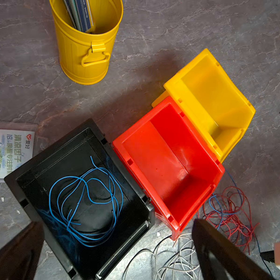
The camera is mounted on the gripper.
Tell me whether the jaws would still fall short of the black plastic bin at (134, 193) once pushed 2 inches along their axis. Format: JSON
=> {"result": true}
does the red plastic bin at (162, 155) fall within 4.9 inches of gripper tips
Format: JSON
=> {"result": false}
I'm trying to aim at the yellow plastic bin at (211, 97) — tell me the sideways and up/down shift. Answer in inches. Format: JSON Positive means left and down.
=> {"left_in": -8, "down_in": -1}
The black plastic bin at (134, 193) - right of the hand or not? Format: JSON
=> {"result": true}
